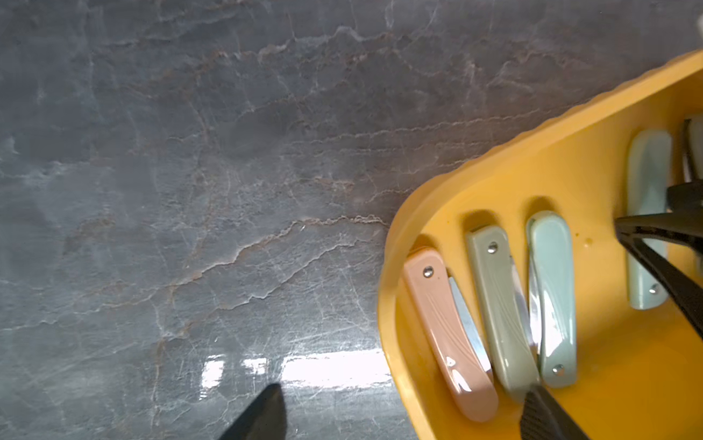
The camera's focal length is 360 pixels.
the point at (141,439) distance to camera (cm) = 19.8
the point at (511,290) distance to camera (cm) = 18.5
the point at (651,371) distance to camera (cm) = 18.5
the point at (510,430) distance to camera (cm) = 19.1
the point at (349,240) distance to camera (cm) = 18.5
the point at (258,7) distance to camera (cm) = 16.1
